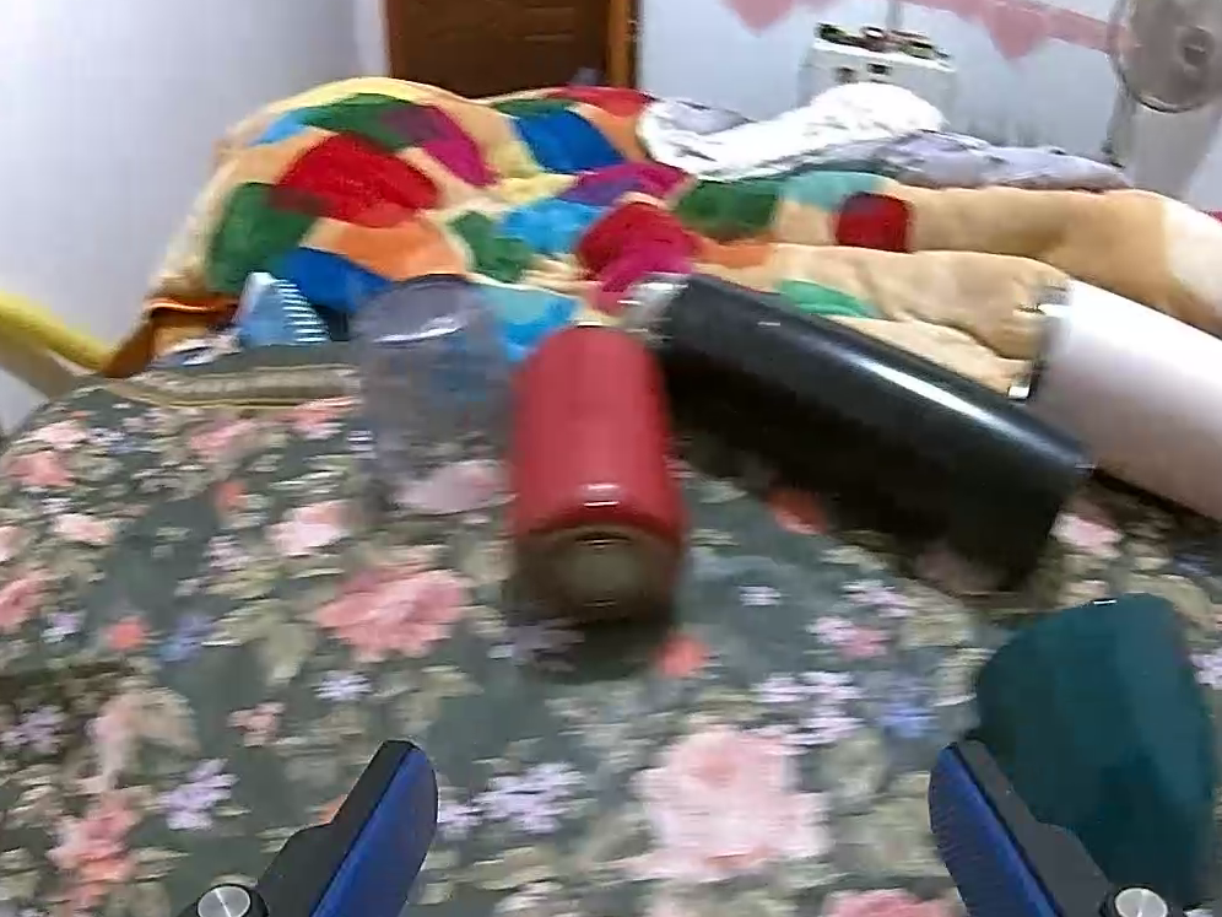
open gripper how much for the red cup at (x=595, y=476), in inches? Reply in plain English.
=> To grasp the red cup at (x=595, y=476), the gripper must open about 2.2 inches.
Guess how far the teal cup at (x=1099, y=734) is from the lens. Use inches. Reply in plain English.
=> The distance between the lens and the teal cup at (x=1099, y=734) is 6.8 inches.
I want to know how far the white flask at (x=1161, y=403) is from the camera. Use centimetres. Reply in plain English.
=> The white flask at (x=1161, y=403) lies at roughly 28.3 centimetres from the camera.
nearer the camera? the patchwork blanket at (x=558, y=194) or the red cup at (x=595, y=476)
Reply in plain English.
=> Between the patchwork blanket at (x=558, y=194) and the red cup at (x=595, y=476), the lens is nearest to the red cup.
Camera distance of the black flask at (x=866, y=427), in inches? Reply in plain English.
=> The estimated depth of the black flask at (x=866, y=427) from the camera is 11.0 inches.
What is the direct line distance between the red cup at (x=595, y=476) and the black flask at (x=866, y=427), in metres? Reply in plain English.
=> The real-world distance between the red cup at (x=595, y=476) and the black flask at (x=866, y=427) is approximately 0.109 metres.
